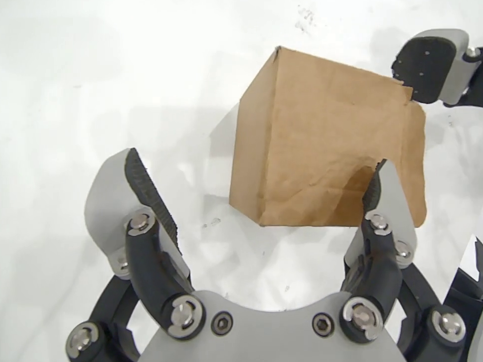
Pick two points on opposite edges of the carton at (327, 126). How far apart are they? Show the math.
Actual size ≈ 7.9 cm
Edges: (327, 60), (327, 226)
Apparent size = 226 - 60 = 166 px
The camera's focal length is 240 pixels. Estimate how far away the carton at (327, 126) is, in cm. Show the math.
Depth = focal length × actual size / apparent size = 240 × 7.9 / 166 = 11.4 cm
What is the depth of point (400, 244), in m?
0.082
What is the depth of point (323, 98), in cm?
11.4
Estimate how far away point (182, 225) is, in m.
0.163
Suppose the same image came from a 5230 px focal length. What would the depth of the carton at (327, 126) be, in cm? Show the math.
Depth = focal length × actual size / apparent size = 5230 × 7.9 / 166 = 248.9 cm
